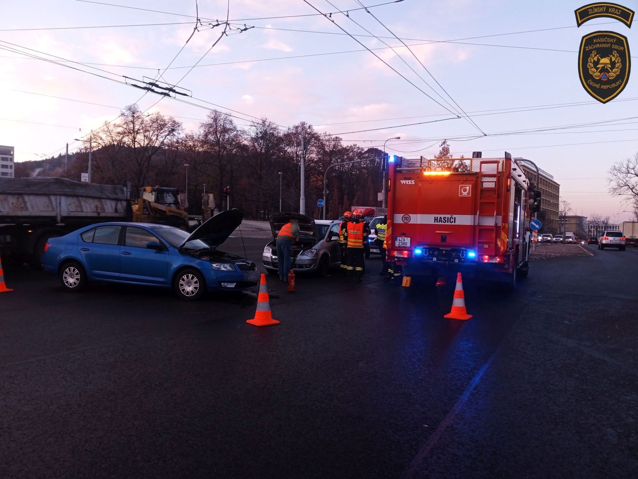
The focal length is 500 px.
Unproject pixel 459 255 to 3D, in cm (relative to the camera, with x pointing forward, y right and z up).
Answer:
(1118, 314, -35)

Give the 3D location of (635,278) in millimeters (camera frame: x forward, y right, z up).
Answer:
(16297, 10316, -1270)

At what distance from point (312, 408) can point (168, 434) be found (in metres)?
1.23

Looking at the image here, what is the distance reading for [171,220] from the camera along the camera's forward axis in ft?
85.2

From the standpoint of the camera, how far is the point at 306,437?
3.73 metres

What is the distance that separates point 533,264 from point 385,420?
19888 mm

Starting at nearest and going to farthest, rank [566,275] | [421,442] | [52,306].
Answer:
1. [421,442]
2. [52,306]
3. [566,275]

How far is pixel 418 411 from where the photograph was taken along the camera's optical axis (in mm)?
4324

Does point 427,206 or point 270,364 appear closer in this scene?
point 270,364

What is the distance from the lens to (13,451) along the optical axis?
3.41 m

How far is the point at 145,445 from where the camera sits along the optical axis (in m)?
3.55

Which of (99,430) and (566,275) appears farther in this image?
(566,275)

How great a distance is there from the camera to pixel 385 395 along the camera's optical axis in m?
4.70

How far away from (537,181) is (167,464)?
20641 millimetres

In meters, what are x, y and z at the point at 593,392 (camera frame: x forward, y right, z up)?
(4.95, 2.71, -1.51)

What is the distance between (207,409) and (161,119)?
6541 centimetres

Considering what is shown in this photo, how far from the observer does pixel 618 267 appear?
2108 cm

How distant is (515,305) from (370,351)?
519 centimetres

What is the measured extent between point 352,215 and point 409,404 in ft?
33.1

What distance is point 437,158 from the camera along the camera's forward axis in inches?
455

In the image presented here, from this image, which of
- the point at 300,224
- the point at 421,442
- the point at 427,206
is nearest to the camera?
the point at 421,442

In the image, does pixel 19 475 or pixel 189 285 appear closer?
pixel 19 475

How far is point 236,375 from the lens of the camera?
5164 mm
